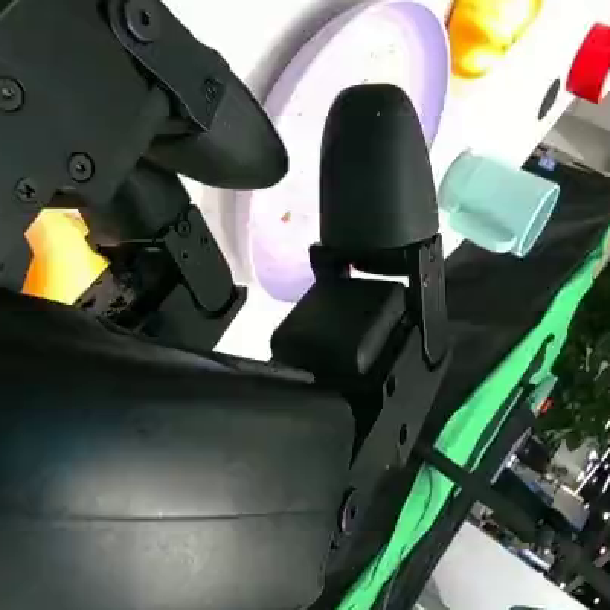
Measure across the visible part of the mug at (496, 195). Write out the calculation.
Real span ≈ 8.7 cm
Endpoints: (475, 245), (510, 164)
Span in the image = sqrt((510 - 475)^2 + (245 - 164)^2) = 88 px
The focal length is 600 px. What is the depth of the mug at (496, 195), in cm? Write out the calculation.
Depth = focal length * real span / span in the image = 600 * 8.7 / 88 = 59.3 cm
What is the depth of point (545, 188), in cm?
56.2
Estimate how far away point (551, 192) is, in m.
0.563
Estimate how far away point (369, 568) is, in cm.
78.1
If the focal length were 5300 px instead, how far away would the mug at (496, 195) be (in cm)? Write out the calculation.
Depth = focal length * real span / span in the image = 5300 * 8.7 / 88 = 524.0 cm
